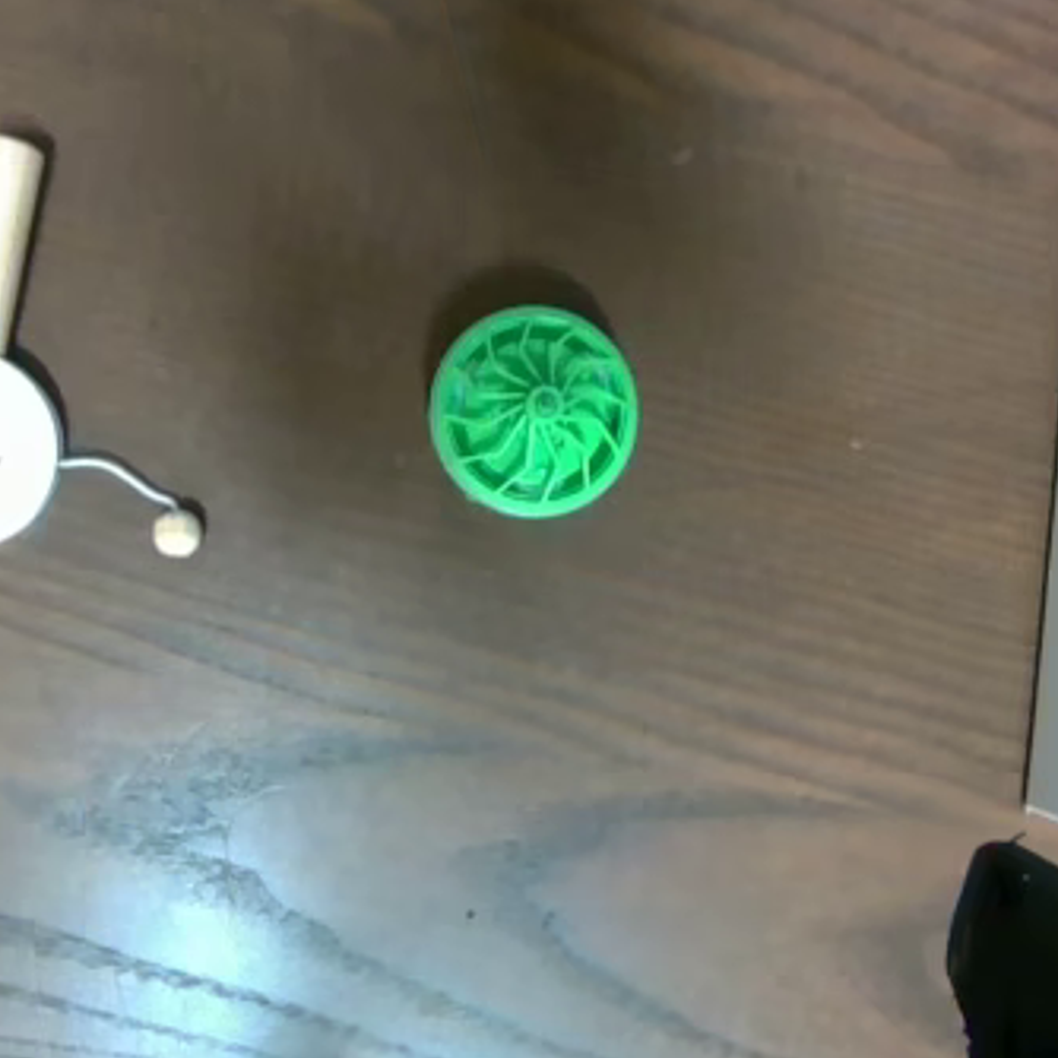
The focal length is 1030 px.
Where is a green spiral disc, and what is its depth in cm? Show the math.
Position in the image: (536, 391)
Edges: (535, 308), (535, 517)
Apparent span = 517 - 308 = 209 px
Physical span ≈ 5.1 cm
Depth = focal length * physical span / apparent span = 1030 * 5.1 / 209 = 25.1 cm
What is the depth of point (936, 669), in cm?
28.7
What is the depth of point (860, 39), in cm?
28.5
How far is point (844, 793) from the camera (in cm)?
28.5
